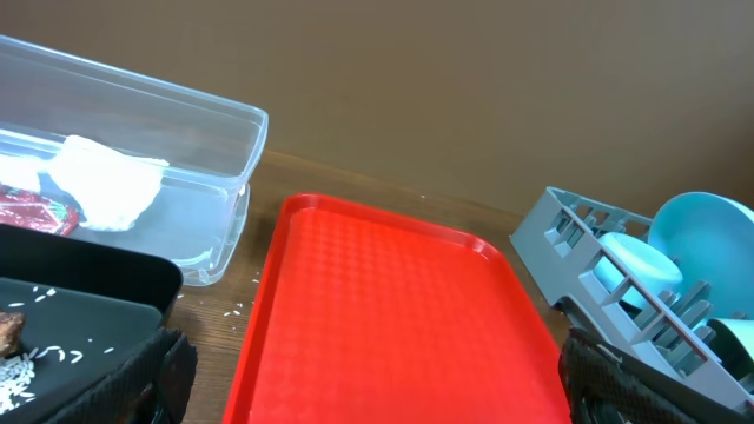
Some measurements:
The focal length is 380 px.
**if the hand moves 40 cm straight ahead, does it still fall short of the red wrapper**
Nope.

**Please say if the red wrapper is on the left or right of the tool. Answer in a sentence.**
The answer is left.

